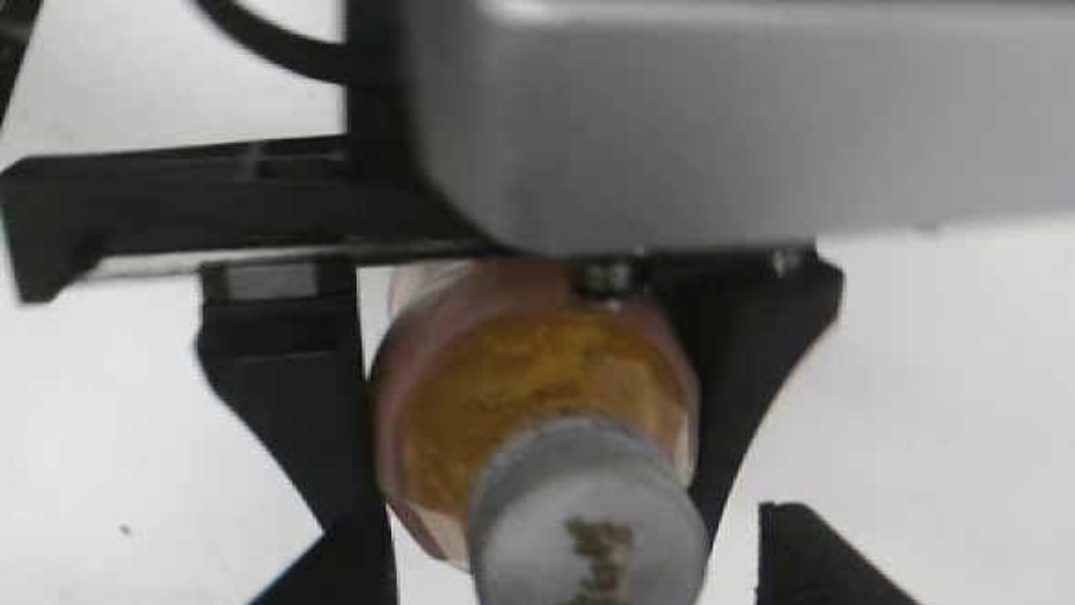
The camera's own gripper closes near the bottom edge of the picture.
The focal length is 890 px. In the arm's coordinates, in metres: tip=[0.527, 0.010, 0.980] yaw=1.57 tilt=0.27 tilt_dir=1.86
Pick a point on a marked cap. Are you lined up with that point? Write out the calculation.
Marked cap: pixel (587, 565)
Spot straight below the gripper: (581, 578)
Error right in the picture ≈ -0.001 m
Error up in the picture ≈ 0.006 m
Picture right, in the arm's axes = (cos(yaw), sin(yaw)) = (cos(1.57), sin(1.57)) = (0.001, 1.000)
Picture up, in the arm's axes = (-sin(yaw), cos(yaw)) = (-1.000, 0.001)
Move = error right × picture right + error up × picture up = -0.001 × (0.001, 1.000) + 0.006 × (-1.000, 0.001) = (-0.006, -0.001) m
Goal = tip + move = (0.527, 0.010) + (-0.006, -0.001) = (0.521, 0.009) m
Distance to move = √((-0.006)² + (-0.001)²) = 0.006 m
Lined up (within 0.02 m)? 0.006 < 0.02, so yes
